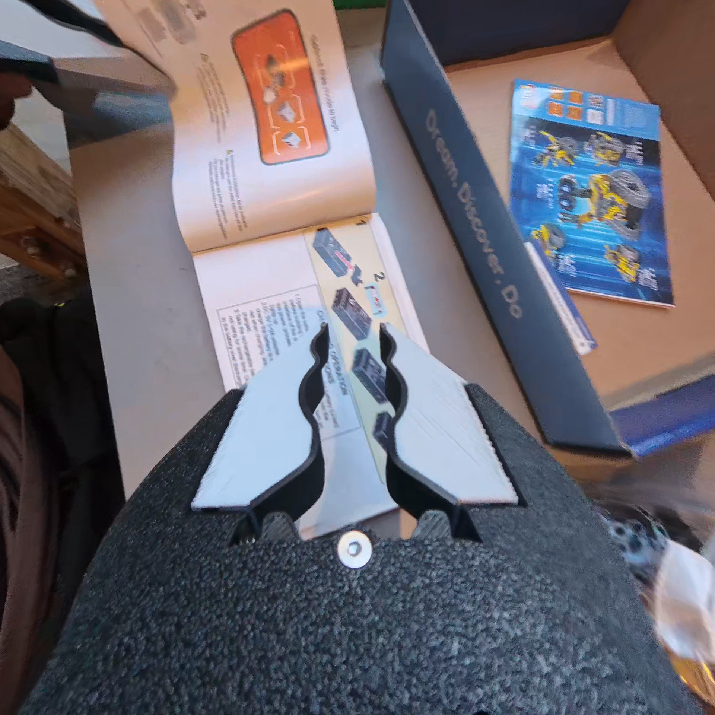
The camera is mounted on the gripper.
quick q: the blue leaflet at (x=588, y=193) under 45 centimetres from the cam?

Yes.

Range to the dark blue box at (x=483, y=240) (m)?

Depth: 0.189 metres.

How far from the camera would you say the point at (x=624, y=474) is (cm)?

The point at (x=624, y=474) sits about 19.7 centimetres away.

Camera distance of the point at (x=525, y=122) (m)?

The point at (x=525, y=122) sits about 0.243 metres away.

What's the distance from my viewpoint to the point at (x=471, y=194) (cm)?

Maybe 18.7 centimetres.

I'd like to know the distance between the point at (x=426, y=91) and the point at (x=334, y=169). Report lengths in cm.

I get 8.2 centimetres.

